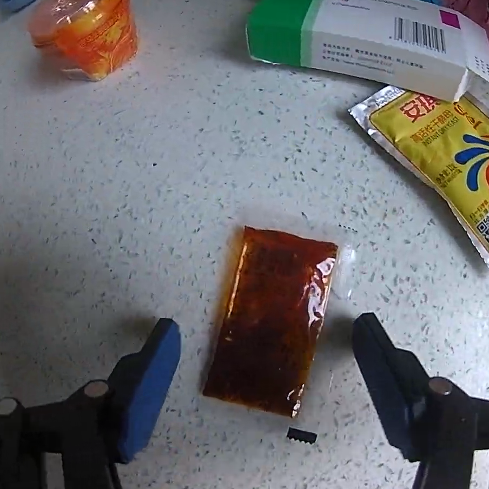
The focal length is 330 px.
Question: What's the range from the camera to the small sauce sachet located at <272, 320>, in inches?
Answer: Looks like 4.5 inches.

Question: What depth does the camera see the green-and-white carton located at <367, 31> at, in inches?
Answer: Maybe 4.8 inches.

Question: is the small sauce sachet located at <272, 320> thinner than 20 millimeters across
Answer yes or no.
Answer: No.

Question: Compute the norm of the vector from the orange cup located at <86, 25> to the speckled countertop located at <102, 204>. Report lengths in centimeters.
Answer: Around 10.0 centimeters.

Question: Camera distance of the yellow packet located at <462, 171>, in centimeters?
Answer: I'd estimate 11.9 centimeters.

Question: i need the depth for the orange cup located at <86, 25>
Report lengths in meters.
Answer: Depth: 0.129 meters.

